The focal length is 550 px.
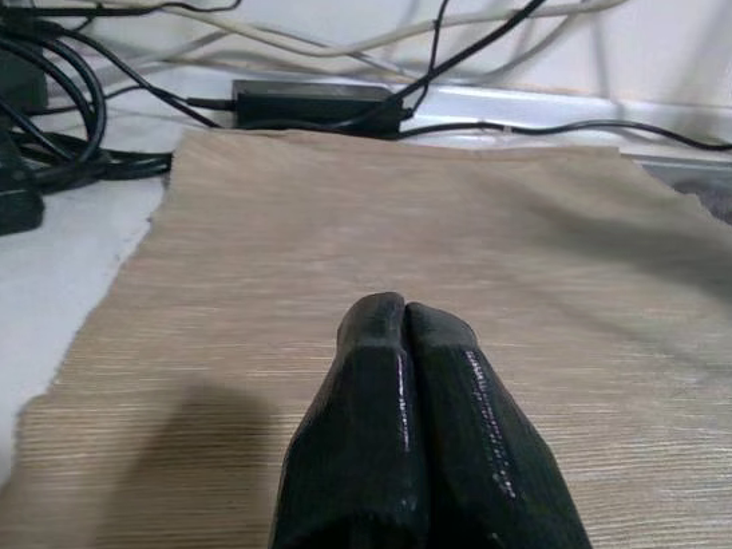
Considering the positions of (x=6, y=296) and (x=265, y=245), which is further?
(x=265, y=245)

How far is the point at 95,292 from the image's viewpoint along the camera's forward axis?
0.702 feet

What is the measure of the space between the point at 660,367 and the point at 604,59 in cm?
41.1

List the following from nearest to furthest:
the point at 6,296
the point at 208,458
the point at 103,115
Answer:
the point at 208,458
the point at 6,296
the point at 103,115

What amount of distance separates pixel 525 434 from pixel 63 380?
15.4 centimetres

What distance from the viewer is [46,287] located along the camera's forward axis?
8.46 inches

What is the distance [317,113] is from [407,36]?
0.357 feet

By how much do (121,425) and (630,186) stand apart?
14.51 inches

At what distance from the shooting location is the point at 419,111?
0.485 meters

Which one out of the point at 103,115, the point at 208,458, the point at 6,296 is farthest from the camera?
the point at 103,115

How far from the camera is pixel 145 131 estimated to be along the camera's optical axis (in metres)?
0.381

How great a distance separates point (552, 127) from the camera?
0.522 meters

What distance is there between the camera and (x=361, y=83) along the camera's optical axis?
1.555ft

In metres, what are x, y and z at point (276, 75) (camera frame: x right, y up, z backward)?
(-0.077, 0.170, -0.463)

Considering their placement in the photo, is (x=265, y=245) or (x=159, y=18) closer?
(x=265, y=245)

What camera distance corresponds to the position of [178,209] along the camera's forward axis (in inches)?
10.92

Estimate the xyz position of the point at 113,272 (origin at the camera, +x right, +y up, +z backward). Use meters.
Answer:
(-0.108, 0.001, -0.229)

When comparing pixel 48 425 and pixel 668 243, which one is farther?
pixel 668 243

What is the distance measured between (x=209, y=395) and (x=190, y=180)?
17.1 centimetres

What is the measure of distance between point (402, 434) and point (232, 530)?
0.277ft

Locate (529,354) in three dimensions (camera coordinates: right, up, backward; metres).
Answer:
(0.061, -0.030, -0.205)

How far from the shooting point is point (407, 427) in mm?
63

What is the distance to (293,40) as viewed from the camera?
17.64 inches
